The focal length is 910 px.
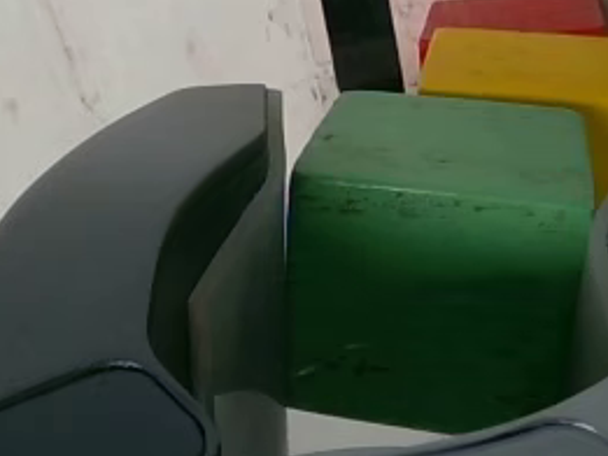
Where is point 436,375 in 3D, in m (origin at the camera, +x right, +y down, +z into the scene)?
(0.017, 0.019, 0.119)

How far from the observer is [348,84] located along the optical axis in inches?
10.09

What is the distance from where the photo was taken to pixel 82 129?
0.28 meters

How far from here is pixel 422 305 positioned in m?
0.12

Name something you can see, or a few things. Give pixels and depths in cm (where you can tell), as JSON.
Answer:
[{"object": "green cube", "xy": [443, 252]}, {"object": "red cube", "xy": [515, 10], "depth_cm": 22.5}, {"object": "yellow cube", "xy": [539, 80]}]

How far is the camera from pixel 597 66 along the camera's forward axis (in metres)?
0.17

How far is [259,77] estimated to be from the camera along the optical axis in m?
0.26

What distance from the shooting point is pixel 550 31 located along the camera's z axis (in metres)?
0.21

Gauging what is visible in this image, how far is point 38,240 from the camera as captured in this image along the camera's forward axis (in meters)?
0.09

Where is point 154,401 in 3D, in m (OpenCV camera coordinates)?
(-0.012, 0.014, 0.073)

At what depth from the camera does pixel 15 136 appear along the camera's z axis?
0.941 feet
